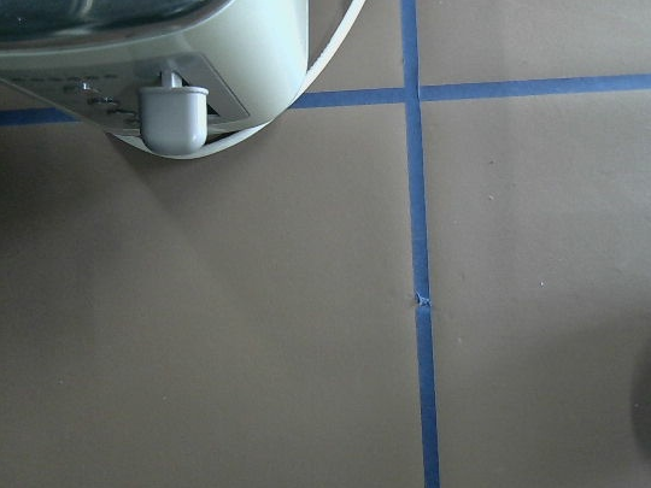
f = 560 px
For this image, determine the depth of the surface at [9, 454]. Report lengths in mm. 369
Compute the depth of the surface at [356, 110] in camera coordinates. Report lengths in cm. 36.2
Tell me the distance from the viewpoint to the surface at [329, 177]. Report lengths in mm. 362
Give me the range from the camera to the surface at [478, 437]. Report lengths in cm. 35.5
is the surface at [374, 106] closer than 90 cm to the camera yes
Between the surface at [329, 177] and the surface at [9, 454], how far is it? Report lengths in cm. 27.6
